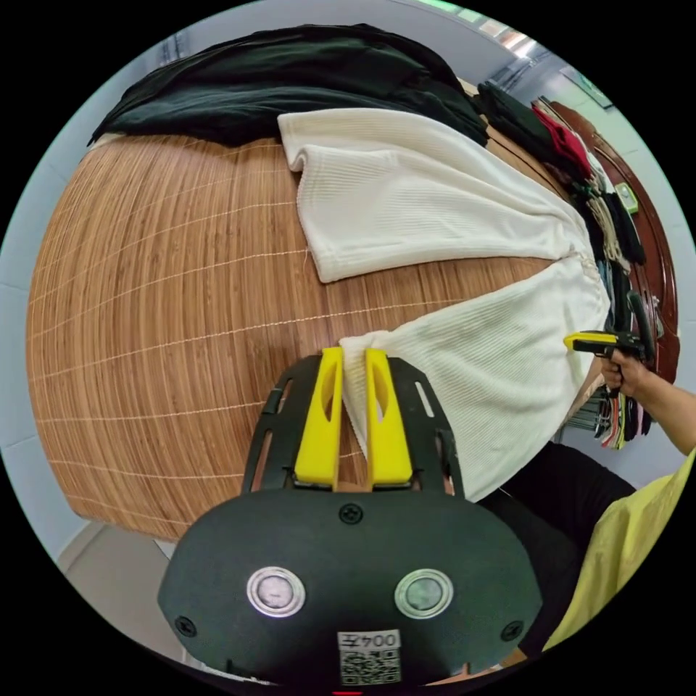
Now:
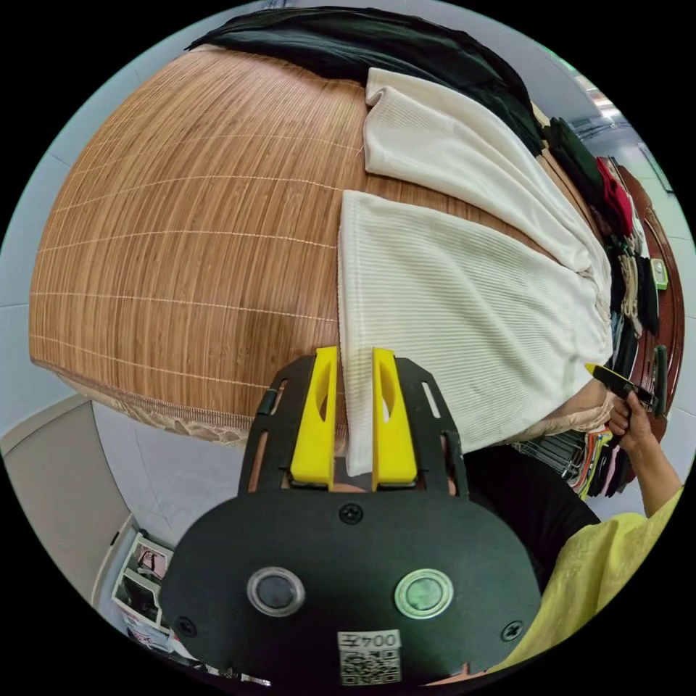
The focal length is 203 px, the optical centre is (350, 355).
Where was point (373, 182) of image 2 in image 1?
[332, 291]
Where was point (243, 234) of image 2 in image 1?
[229, 409]
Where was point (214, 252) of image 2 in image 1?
[211, 432]
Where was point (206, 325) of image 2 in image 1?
[236, 492]
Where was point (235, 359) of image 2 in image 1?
hidden
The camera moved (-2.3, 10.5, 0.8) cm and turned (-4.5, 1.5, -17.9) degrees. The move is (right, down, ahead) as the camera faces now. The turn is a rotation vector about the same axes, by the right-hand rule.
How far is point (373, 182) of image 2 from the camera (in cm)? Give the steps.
Same point in image 1: (332, 291)
Lens distortion: too large to triangulate
Depth ≈ 16.3 cm
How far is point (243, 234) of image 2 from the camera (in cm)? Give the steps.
Same point in image 1: (229, 409)
Lens distortion: too large to triangulate
Depth ≈ 14.6 cm
